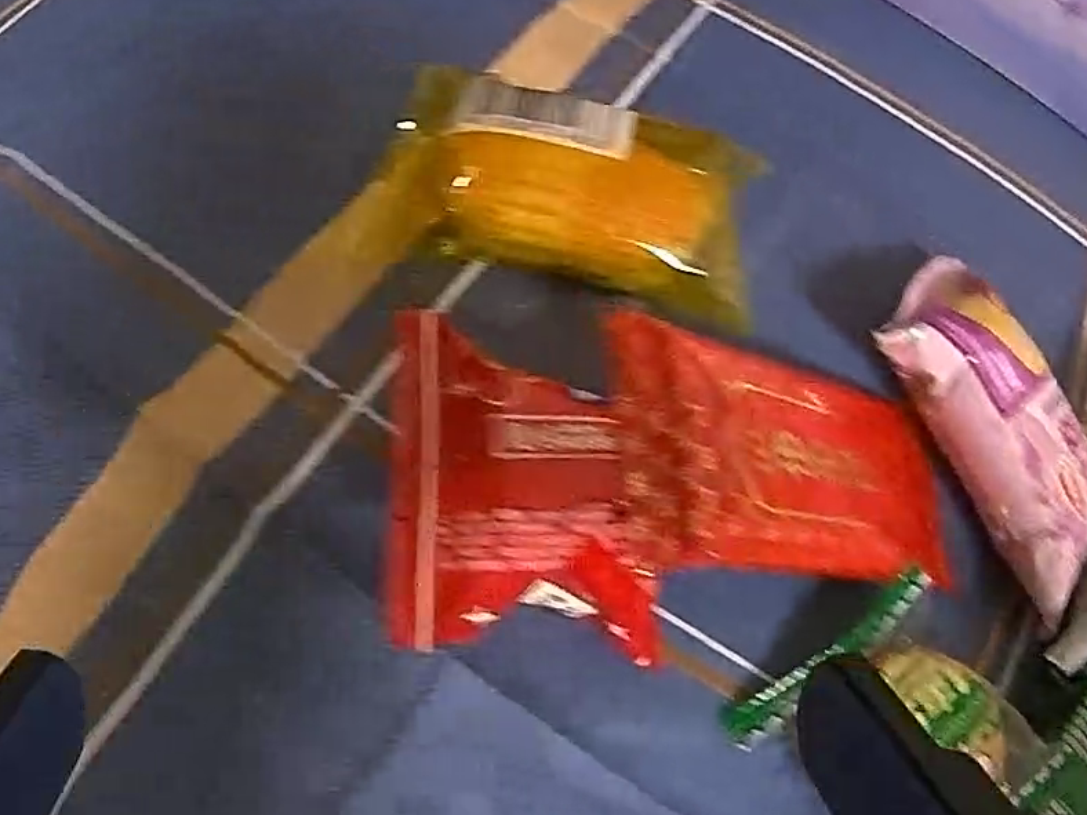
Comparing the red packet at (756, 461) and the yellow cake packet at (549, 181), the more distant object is the yellow cake packet.
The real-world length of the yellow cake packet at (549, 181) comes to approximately 3.9 in.
